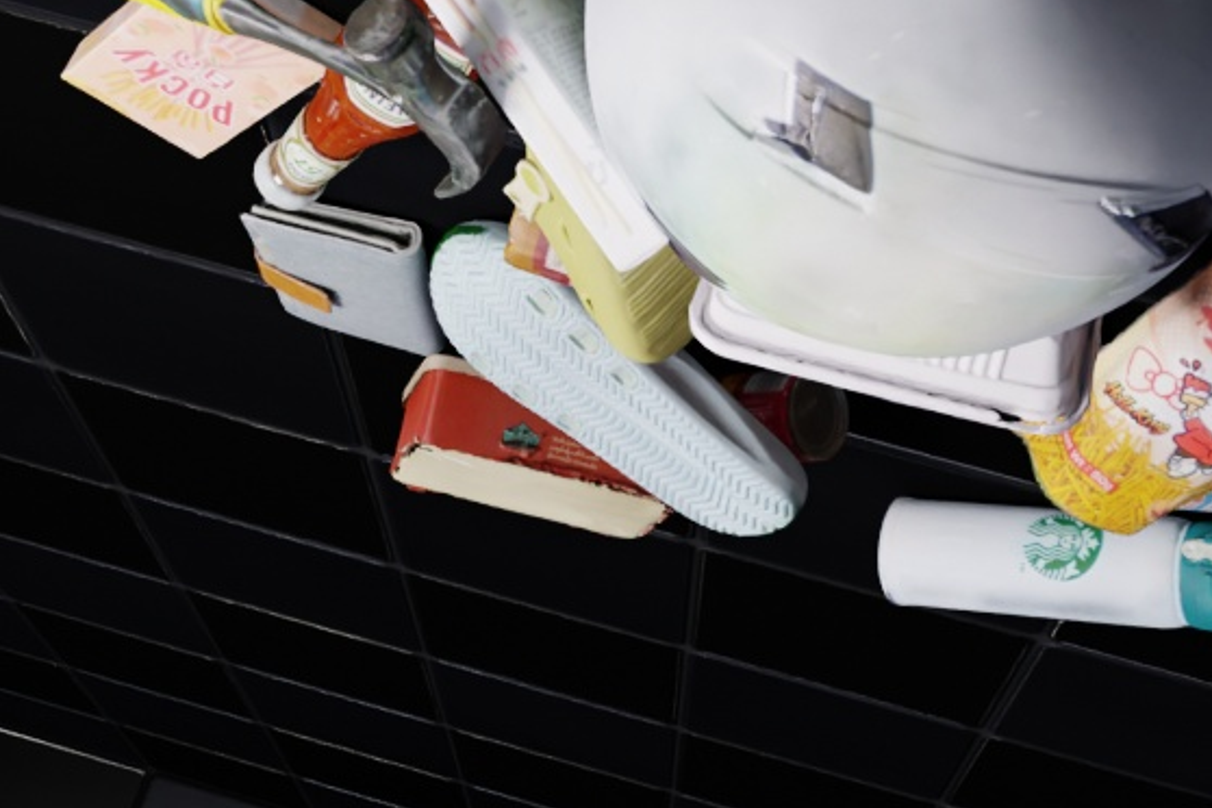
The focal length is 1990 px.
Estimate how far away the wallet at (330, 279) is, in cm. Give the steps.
Edge pixels: (241, 217), (444, 348)
Physical size ≈ 14.0 cm
Size in pixels = √((444 − 241)² + (348 − 217)²) = 242 px
Distance = focal length × physical size ÷ size in pixels = 1990 × 14.0 ÷ 242 = 115.1 cm
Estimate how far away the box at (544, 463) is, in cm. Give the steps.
Edge pixels: (395, 446), (668, 511)
Physical size ≈ 17.3 cm
Size in pixels = √((668 − 395)² + (511 − 446)²) = 281 px
Distance = focal length × physical size ÷ size in pixels = 1990 × 17.3 ÷ 281 = 122.5 cm
